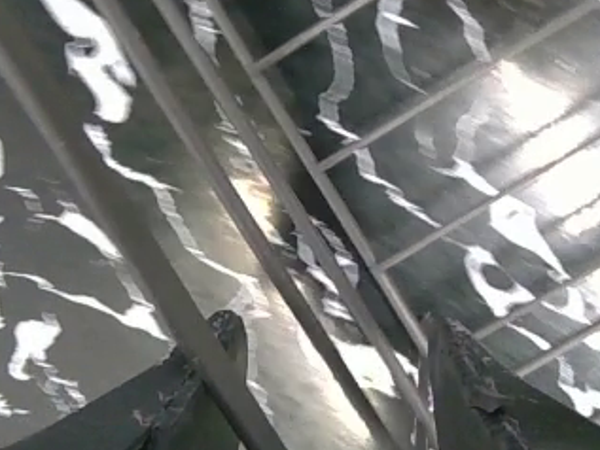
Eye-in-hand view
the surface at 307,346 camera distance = 22.6 cm
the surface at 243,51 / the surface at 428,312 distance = 9.4 cm
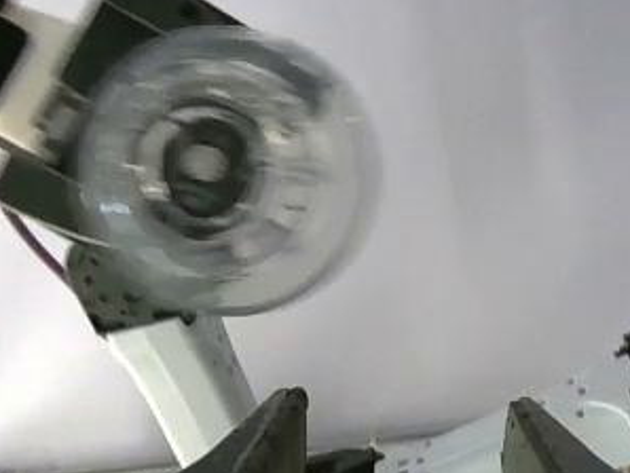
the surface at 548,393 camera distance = 52.6 cm
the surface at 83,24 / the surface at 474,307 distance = 58.9 cm
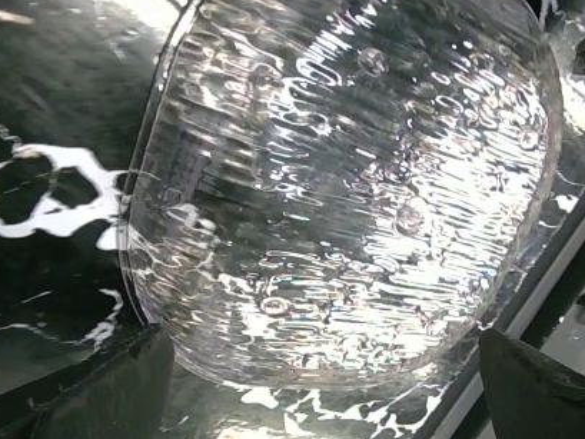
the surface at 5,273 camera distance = 13.4 cm
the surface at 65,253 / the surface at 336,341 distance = 8.2 cm
